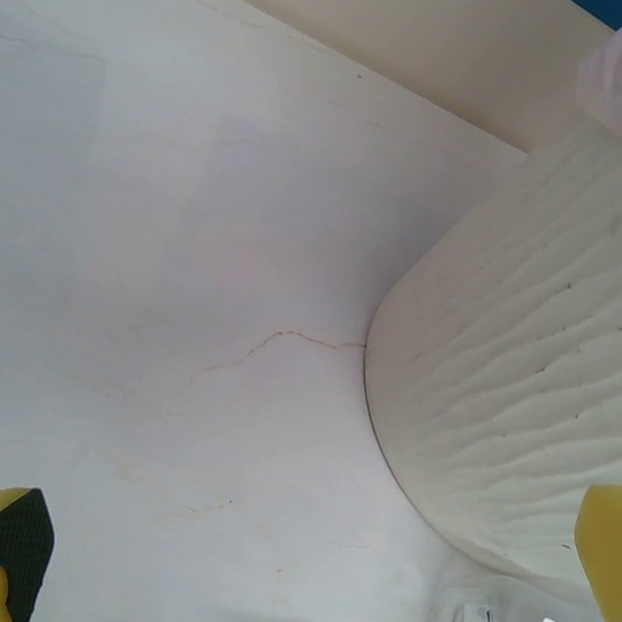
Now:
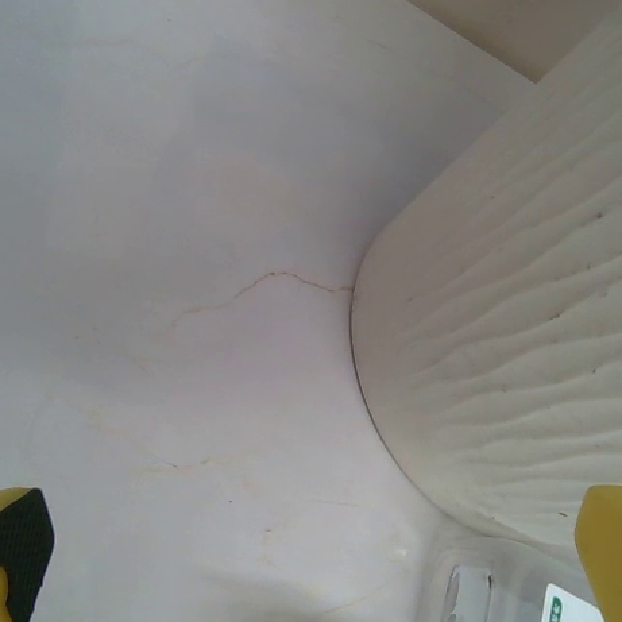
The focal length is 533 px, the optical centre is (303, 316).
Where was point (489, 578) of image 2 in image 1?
[487, 614]
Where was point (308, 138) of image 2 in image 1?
[310, 210]
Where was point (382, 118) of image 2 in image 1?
[377, 188]
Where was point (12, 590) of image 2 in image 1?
on the gripper
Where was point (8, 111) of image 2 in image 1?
[50, 200]
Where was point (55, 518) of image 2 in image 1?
[89, 558]
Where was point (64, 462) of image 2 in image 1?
[96, 507]
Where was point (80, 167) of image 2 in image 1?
[110, 245]
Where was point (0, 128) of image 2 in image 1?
[43, 215]
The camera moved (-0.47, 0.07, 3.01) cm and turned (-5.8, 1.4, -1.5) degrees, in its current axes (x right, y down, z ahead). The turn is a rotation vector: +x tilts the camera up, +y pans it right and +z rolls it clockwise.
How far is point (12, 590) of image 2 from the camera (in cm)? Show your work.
Same point in image 1: it moves with the camera, so can't triangulate
Depth: about 8.3 cm
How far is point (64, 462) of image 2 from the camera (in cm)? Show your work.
Same point in image 1: (96, 507)
Lens distortion: small
With the camera's turn undone = (96, 507) rotated by (5.8, -1.4, 1.5) degrees = (83, 444)
Shift in x = 83 - 64 = 19 px
Pixels from centre = 83 - 303 = -220 px
Depth = (focal length * move right - pixels from centre * move ahead) / shift = (533 * (-0.47) - (-220) * 3.01) / 19 = (-250.51 - (-662.2)) / 19 = 411.69 / 19 = 21.7 cm
